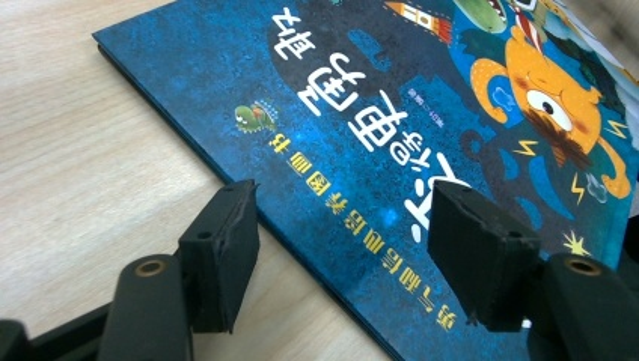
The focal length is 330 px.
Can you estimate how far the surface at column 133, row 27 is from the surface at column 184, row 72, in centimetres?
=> 2.1
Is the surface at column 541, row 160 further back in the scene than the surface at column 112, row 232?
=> Yes.
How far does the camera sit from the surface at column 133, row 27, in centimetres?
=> 10.1
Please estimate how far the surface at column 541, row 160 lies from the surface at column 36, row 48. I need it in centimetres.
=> 22.2
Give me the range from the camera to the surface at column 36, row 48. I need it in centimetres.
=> 10.5
